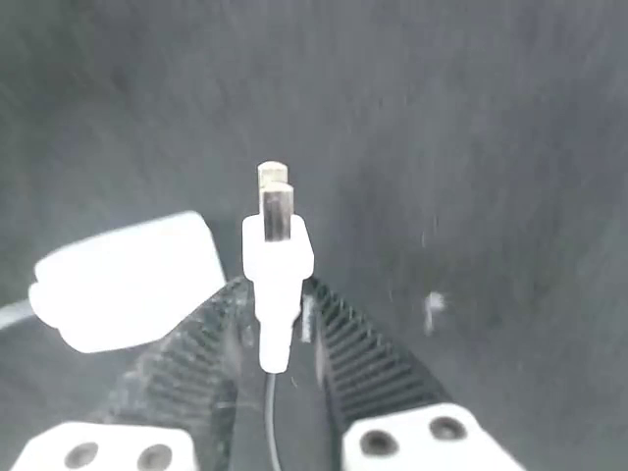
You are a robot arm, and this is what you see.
Looking at the white two-prong plug located at 277,258 and the white outlet socket located at 129,279, the one further back is the white outlet socket.
The distance between the lens and the spot at pixel 331,99 is 6 inches.
The distance between the lens and the spot at pixel 515,327 is 7 inches.
From the viewpoint of this photo, the spot at pixel 416,275 is 6 inches away.
Measured from the camera, the spot at pixel 28,312 is 6 inches away.
Straight-line distance, the spot at pixel 260,248 to the white outlet socket located at 129,279: 2 inches.
